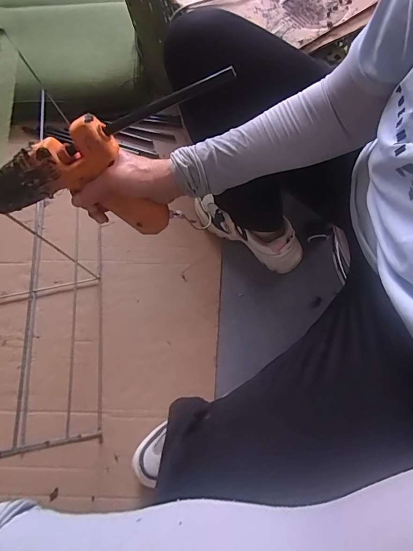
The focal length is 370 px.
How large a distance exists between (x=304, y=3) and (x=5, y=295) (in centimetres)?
82.8

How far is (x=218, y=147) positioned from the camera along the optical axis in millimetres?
400

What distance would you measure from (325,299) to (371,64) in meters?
0.538

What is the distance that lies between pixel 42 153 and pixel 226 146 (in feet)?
0.635

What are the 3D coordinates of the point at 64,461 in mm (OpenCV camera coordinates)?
(-234, 299, 759)

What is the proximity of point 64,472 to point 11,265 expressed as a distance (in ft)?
1.353

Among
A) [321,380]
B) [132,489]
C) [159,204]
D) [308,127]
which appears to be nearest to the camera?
[321,380]

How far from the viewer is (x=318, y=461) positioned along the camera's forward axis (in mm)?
257

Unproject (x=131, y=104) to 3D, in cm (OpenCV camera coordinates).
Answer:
(-19.9, -45.9, 93.9)

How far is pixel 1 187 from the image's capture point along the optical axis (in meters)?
0.413

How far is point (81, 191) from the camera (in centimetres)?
41.4

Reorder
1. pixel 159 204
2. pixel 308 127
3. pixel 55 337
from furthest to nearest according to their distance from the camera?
pixel 55 337 > pixel 159 204 > pixel 308 127

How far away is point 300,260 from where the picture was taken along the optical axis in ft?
2.513

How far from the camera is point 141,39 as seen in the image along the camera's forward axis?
2.729 feet

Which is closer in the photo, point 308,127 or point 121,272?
point 308,127

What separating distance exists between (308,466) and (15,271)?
780 millimetres

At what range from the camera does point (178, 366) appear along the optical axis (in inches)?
30.42

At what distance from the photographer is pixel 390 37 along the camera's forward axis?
10.17 inches

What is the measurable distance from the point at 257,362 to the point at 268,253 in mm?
202

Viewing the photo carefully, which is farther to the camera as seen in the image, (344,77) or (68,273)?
(68,273)

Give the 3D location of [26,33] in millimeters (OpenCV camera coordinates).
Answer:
(-483, -656, 941)

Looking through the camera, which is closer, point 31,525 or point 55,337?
point 31,525

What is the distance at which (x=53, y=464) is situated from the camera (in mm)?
760
